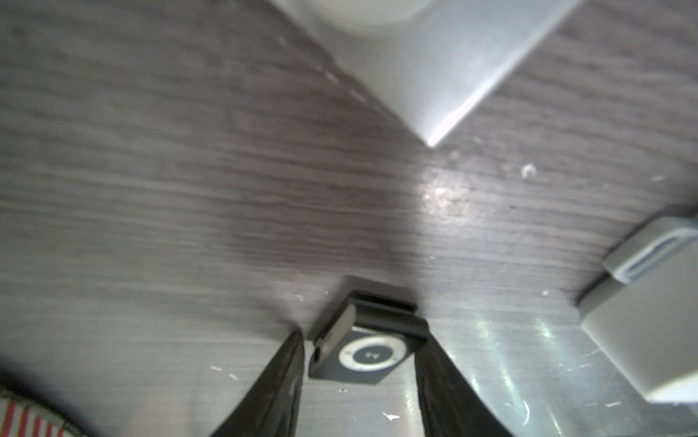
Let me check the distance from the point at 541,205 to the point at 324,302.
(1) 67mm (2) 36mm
1
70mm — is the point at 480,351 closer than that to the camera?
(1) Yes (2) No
2
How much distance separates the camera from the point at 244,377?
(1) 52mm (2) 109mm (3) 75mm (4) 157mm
2
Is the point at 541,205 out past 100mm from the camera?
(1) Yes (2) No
2
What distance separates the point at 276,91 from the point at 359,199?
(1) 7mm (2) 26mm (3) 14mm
2
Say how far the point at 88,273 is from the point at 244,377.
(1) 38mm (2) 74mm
2
